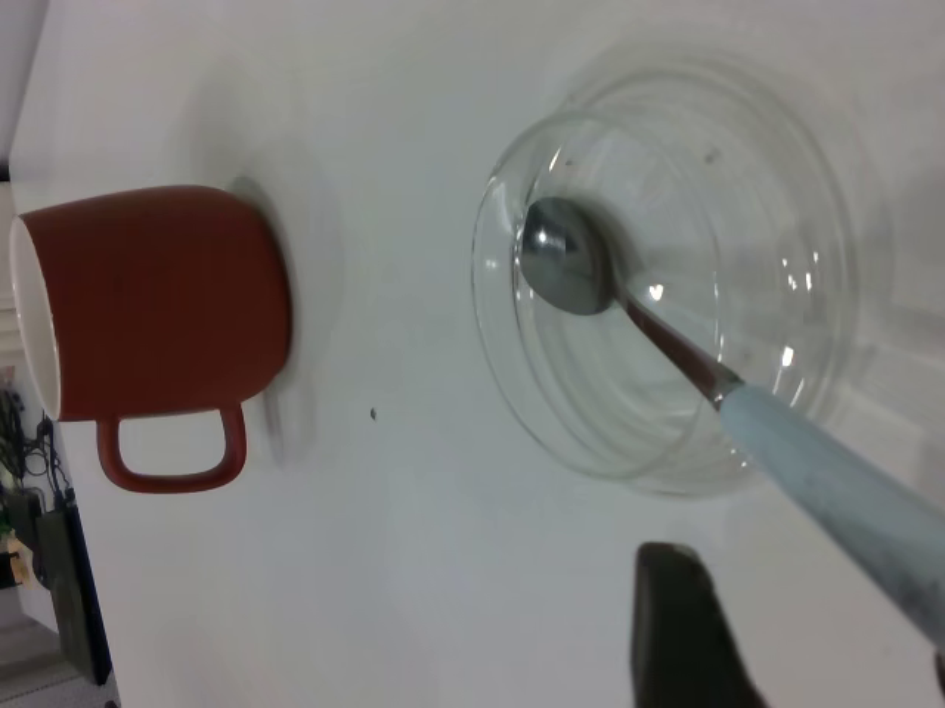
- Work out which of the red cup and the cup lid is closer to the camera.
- The cup lid.
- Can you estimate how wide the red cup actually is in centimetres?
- Roughly 10.9 cm.
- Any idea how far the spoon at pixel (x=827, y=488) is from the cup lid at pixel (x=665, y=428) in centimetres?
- Estimated: 8.1 cm.
